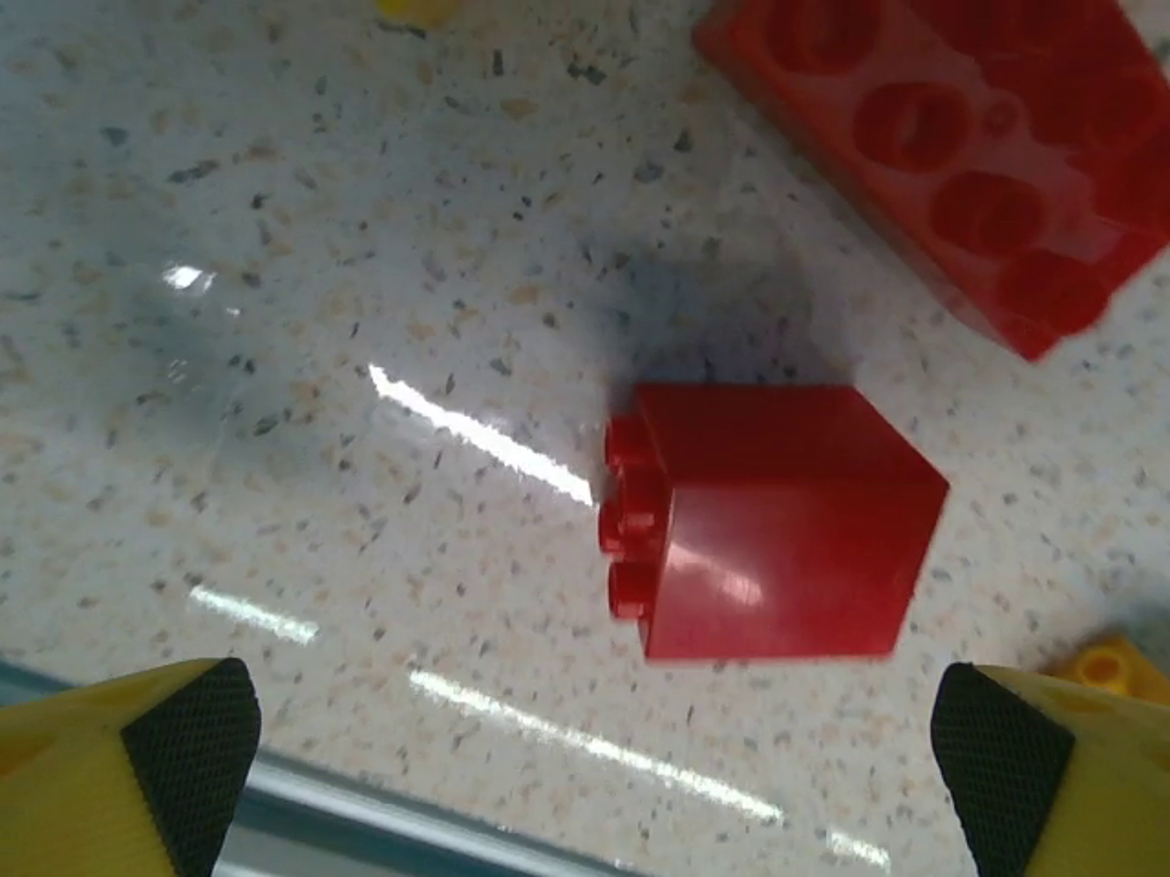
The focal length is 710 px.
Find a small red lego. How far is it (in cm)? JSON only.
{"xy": [770, 512], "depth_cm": 9.4}
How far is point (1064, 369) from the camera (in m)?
0.122
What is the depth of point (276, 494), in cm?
12.1
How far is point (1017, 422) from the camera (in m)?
0.127
